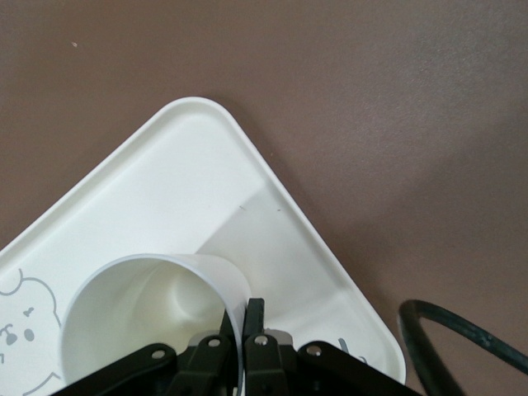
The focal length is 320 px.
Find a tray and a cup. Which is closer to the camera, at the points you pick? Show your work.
Tray: pixel (187, 186), depth: about 20.8 cm
Cup: pixel (143, 300), depth: about 17.6 cm
Compare the depths: 17.6 < 20.8
Closer: cup
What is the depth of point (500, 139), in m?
0.176
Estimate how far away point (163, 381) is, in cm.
10.6
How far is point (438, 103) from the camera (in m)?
0.182
